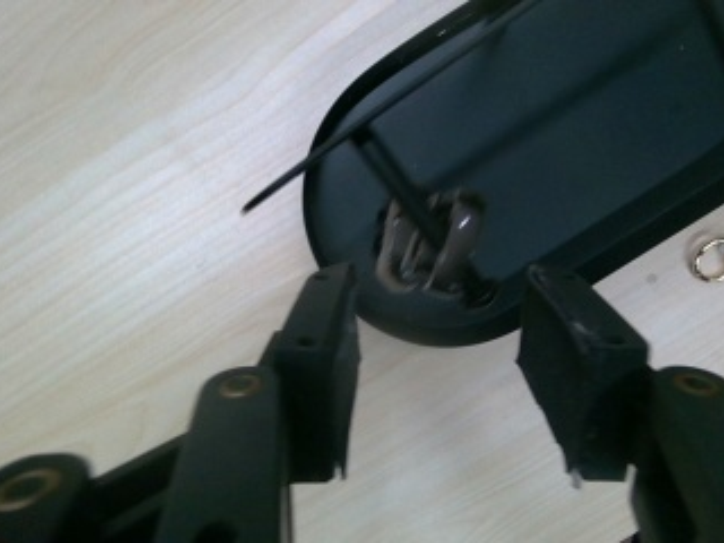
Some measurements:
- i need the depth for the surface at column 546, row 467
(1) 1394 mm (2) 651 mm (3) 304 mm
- 3
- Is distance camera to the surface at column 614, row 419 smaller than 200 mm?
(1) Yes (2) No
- 1
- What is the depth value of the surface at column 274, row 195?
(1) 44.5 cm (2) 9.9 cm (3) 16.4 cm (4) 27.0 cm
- 4
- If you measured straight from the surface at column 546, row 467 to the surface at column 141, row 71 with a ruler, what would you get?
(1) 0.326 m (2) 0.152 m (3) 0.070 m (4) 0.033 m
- 1
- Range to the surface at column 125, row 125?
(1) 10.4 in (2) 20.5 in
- 1
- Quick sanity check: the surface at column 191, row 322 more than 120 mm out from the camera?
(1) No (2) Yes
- 2
